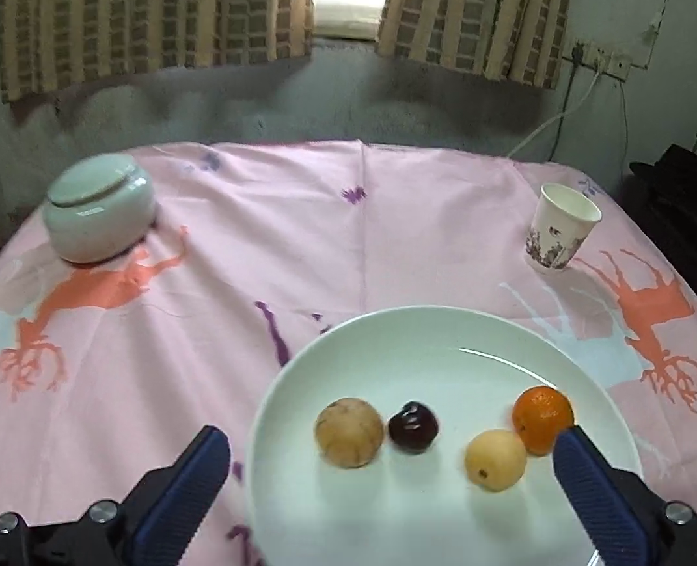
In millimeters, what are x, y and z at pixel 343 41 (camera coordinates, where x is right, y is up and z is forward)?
(-28, 612, 881)

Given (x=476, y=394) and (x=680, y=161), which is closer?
(x=476, y=394)

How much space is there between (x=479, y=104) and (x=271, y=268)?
889mm

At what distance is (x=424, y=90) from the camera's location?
38.27 inches

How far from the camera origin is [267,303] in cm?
33.6

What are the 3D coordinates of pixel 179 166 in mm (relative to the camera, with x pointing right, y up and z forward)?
(-248, 172, 531)

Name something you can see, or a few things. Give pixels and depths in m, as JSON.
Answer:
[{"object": "orange", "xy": [543, 420], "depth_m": 0.217}, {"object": "dark cherry", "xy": [413, 427], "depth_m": 0.229}]

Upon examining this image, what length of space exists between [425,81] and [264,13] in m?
0.456

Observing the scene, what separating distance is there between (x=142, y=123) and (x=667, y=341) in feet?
4.017

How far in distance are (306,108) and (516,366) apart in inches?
36.05

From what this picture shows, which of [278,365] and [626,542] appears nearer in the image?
[626,542]

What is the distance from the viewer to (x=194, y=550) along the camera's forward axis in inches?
7.21

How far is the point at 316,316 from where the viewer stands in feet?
1.095

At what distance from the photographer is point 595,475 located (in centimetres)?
7.5

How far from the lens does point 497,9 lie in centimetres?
69.0

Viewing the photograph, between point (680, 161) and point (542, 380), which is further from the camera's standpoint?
point (680, 161)

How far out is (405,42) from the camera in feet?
2.642

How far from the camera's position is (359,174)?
51.4 centimetres
